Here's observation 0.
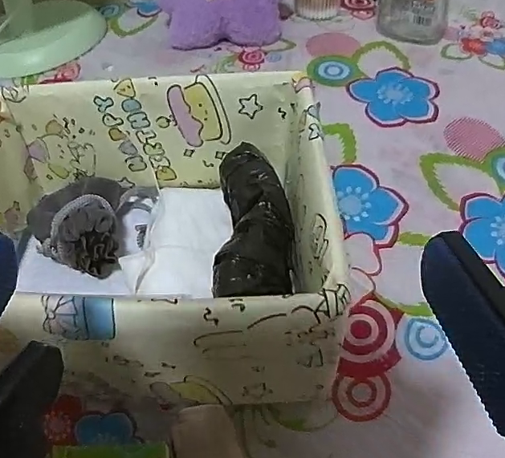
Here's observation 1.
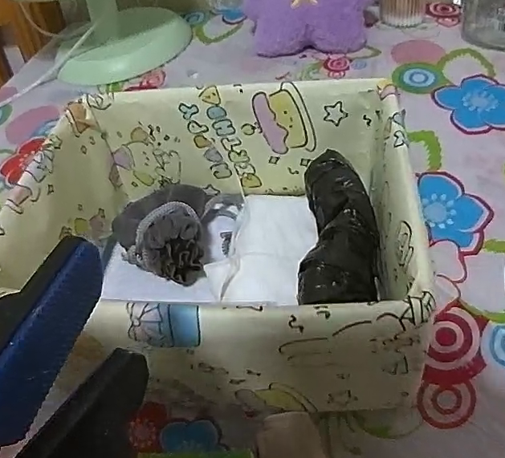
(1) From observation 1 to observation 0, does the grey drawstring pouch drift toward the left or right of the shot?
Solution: left
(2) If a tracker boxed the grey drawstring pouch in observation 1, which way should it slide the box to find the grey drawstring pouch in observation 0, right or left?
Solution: left
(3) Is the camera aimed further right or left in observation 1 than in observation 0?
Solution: left
